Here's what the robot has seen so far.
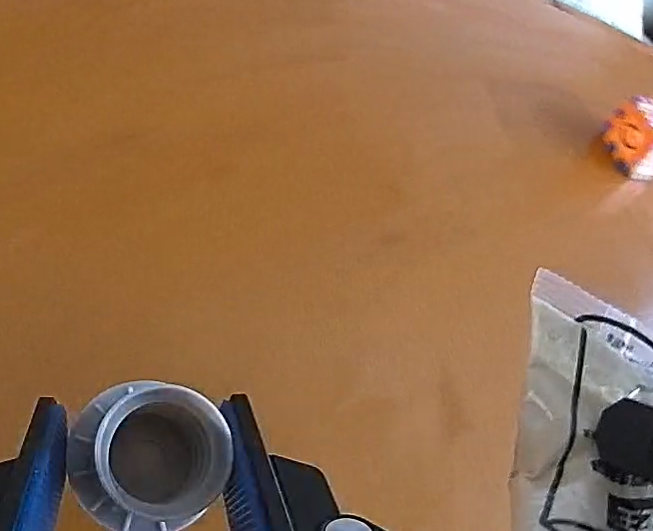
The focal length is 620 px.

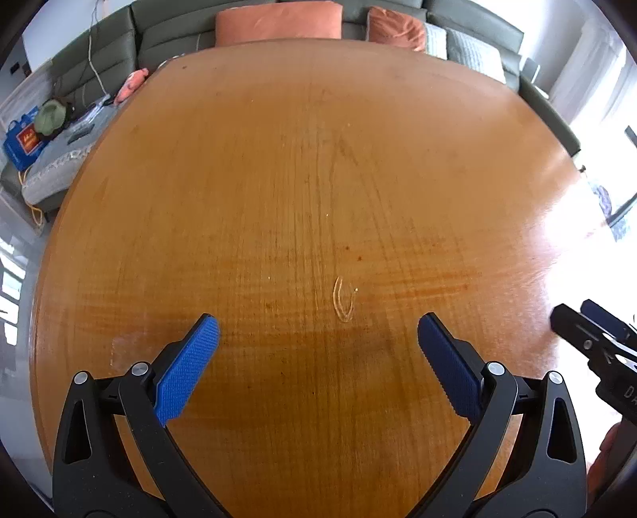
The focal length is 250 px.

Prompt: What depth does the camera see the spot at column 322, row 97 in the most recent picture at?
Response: roughly 207 mm

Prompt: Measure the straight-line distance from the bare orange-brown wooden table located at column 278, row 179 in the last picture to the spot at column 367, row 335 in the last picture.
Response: roughly 110 mm

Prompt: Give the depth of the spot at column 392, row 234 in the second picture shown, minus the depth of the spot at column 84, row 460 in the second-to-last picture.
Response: 42 mm

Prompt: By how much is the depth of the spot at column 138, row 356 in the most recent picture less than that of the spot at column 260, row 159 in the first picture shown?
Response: 150 mm

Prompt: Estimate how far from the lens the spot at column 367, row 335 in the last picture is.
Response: roughly 116 mm

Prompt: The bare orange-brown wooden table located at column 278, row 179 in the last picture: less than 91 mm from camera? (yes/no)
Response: no

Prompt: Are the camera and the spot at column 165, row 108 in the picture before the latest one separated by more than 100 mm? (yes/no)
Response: yes

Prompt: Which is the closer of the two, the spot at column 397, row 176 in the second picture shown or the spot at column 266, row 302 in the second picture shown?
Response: the spot at column 266, row 302 in the second picture shown

